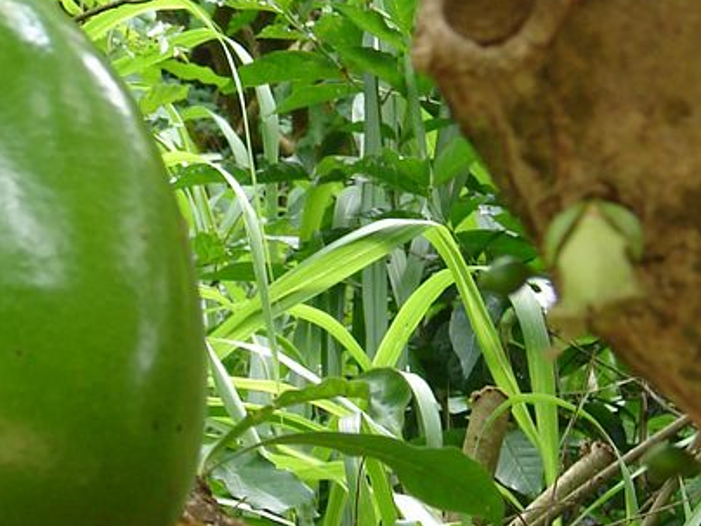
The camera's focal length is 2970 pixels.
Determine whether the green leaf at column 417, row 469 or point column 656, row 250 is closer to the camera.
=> Point column 656, row 250
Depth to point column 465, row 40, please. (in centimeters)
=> Roughly 97.2 cm
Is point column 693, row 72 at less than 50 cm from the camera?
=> No
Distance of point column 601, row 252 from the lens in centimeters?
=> Roughly 95.1 cm
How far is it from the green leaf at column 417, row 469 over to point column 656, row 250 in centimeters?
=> Roughly 55.0 cm
